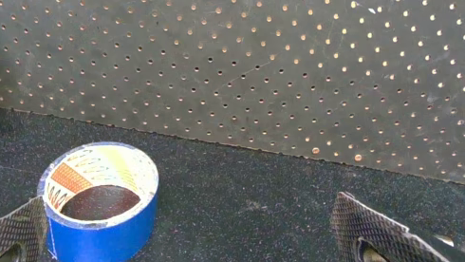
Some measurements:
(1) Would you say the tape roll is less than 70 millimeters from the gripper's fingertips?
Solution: Nope
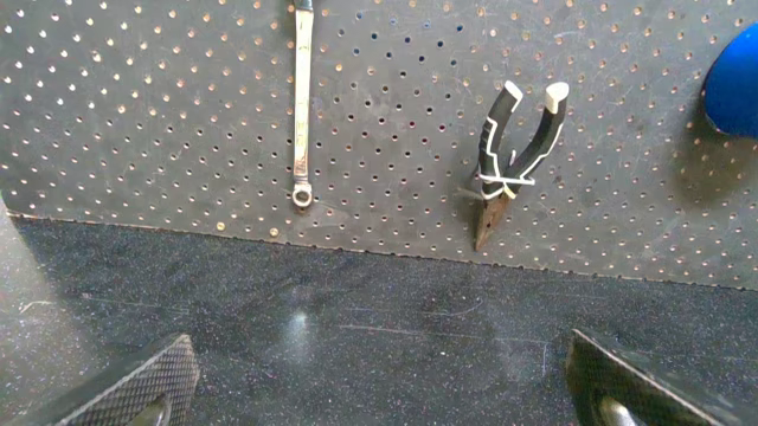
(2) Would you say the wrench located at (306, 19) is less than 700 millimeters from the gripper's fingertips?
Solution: Yep
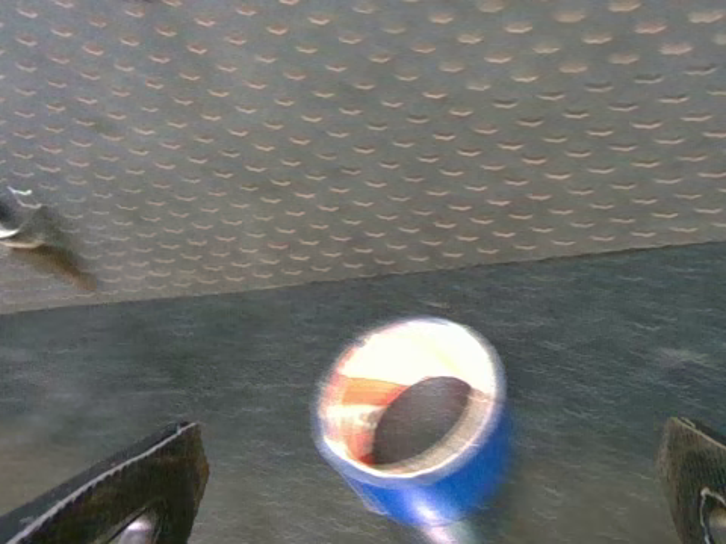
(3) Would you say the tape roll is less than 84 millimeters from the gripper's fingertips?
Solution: Nope
